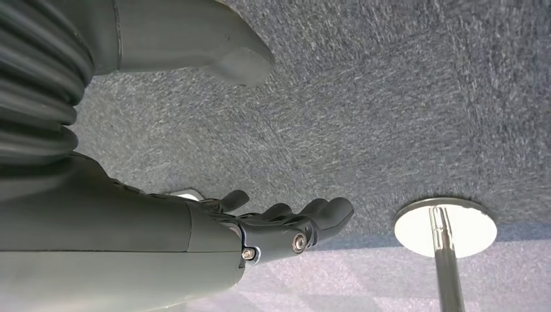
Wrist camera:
Comparing how far point x=223, y=104 and point x=451, y=115 are from the camera, the nearer is point x=451, y=115.
Measured from the camera, point x=425, y=173 is 87.7 centimetres away.
The z-distance from the camera to point x=352, y=183 is 101.1 centimetres.
A string stretched from point x=131, y=140 to point x=451, y=115 would measure 120.0 centimetres.
Point x=223, y=104 lies at a distance from point x=512, y=23 of about 75.2 centimetres.
As the crow flies, point x=352, y=183 to point x=425, y=173 is 23.3 centimetres.
The depth at point x=512, y=23 is 55.8 centimetres.
